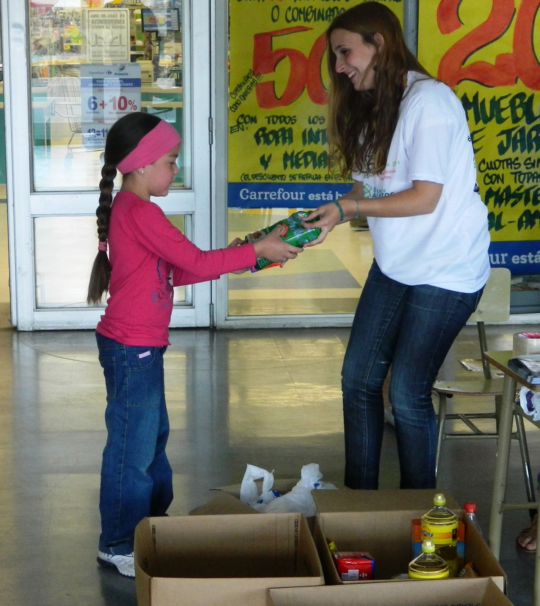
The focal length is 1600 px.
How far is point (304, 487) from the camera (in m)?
4.575
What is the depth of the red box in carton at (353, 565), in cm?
333.7
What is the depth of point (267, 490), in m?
4.780
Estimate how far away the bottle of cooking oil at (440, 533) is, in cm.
345.1
